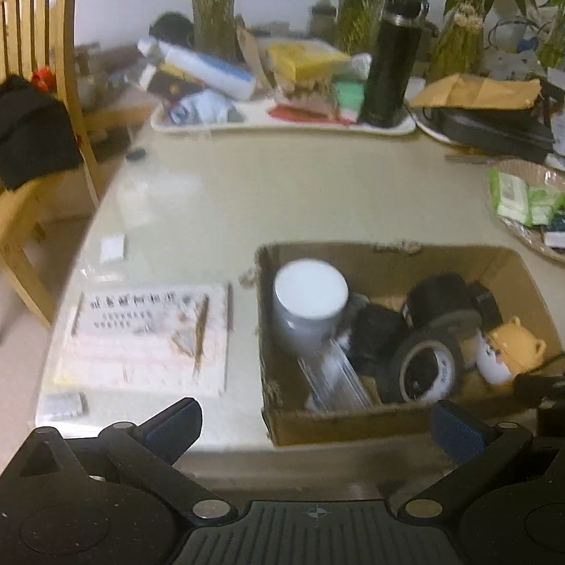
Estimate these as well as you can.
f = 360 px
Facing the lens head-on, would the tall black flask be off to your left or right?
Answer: Left.
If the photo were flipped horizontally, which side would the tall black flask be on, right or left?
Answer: Left.
